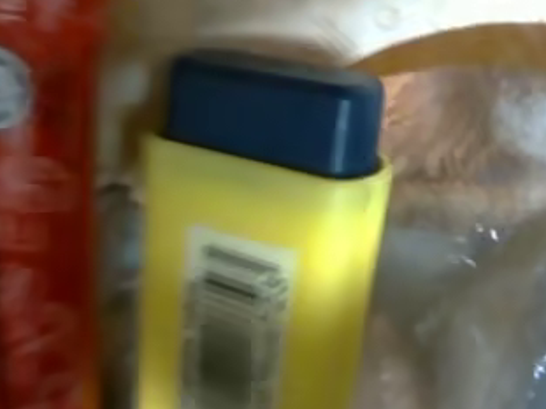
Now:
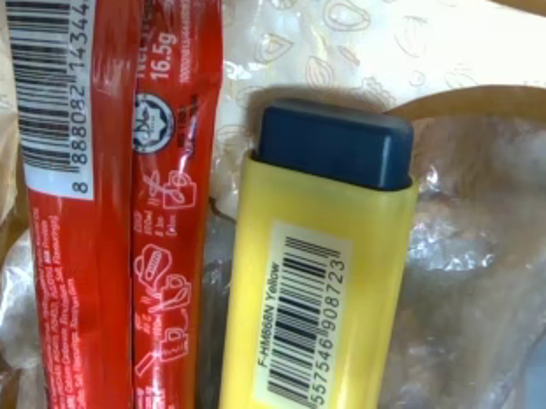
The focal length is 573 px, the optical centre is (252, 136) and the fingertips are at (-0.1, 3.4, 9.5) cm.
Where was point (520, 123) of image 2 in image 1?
[532, 76]
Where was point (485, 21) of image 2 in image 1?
out of view
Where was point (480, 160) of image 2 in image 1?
[475, 127]
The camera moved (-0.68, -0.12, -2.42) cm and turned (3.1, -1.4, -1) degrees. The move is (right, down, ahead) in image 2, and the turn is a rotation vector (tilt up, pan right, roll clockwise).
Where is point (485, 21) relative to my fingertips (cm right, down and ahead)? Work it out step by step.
Match in image 1: out of view, so can't triangulate
Depth by eye ≈ 8.3 cm
Right of the camera = (x - centre x) * depth / focal length = (485 - 252) * 8.3 / 573 = 3.4 cm
Down from the camera = (y - centre y) * depth / focal length = (21 - 136) * 8.3 / 573 = -1.7 cm
From the fingertips = (right, down, depth) - fingertips = (3.4, -1.7, 8.3) - (-0.1, 3.4, 9.5) = (3.5, -5.1, -1.2) cm
Between the fingers? no
